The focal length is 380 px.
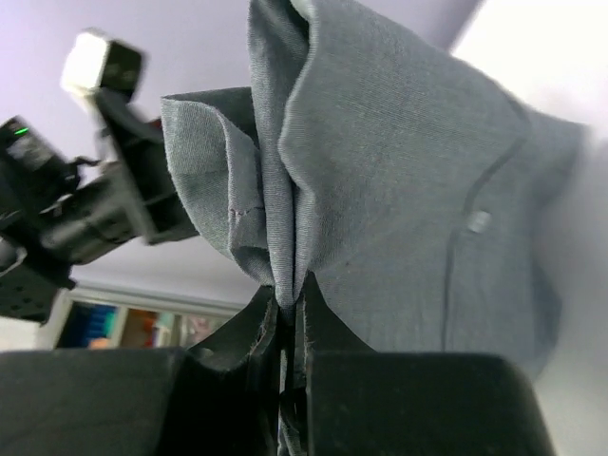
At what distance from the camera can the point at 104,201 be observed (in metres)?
0.282

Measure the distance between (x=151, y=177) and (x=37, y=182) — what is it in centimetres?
10.9

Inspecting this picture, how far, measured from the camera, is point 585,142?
280mm

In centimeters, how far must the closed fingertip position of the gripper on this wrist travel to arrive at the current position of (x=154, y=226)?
12.5

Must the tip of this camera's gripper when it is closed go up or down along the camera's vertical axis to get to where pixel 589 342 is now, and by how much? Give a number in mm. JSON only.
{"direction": "down", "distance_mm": 55}

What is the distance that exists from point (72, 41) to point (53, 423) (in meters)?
0.571

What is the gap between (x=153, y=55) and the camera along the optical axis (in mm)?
476

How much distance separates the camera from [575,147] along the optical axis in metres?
0.278

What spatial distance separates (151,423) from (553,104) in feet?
1.248

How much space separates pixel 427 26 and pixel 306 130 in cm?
42.6

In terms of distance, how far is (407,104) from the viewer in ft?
0.526

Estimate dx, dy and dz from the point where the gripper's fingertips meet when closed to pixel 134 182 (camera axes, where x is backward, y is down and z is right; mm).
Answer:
(-81, -49, -100)

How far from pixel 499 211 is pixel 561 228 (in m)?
0.054

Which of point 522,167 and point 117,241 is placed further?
point 117,241

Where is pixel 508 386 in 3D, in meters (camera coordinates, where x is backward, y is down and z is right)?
(-0.032, 0.013, 0.017)

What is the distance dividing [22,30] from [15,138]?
0.306 metres

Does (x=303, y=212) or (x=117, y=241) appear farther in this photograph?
(x=117, y=241)

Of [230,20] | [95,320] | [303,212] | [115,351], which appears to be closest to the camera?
[115,351]

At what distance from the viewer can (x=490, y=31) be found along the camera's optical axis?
40.6 cm

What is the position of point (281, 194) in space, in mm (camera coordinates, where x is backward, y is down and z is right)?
(-124, -12, -8)

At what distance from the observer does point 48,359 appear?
3.4 centimetres

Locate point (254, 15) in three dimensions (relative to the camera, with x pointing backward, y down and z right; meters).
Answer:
(-0.118, -0.068, -0.016)

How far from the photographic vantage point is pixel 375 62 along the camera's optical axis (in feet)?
0.464

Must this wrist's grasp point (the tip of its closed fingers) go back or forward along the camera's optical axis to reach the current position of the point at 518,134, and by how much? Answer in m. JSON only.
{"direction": "forward", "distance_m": 0.092}

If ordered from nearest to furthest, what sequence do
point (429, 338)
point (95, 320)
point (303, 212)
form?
1. point (303, 212)
2. point (429, 338)
3. point (95, 320)

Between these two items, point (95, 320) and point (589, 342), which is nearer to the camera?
point (589, 342)

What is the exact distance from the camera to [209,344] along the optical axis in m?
0.078
